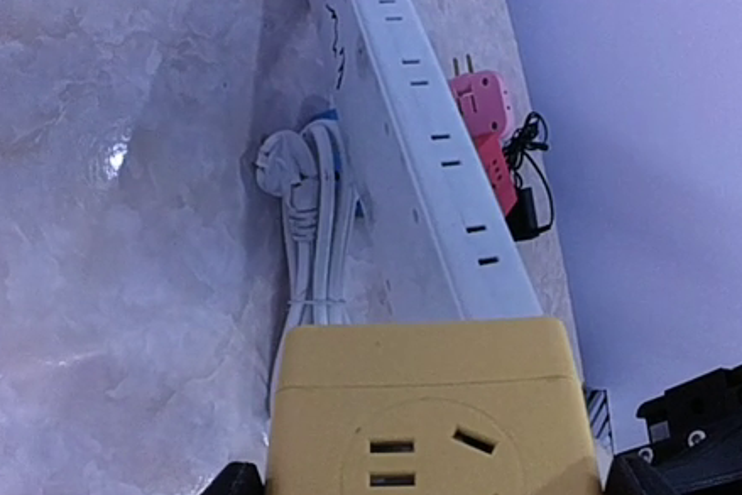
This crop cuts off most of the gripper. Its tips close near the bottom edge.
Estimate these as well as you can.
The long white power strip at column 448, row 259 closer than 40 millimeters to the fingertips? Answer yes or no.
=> No
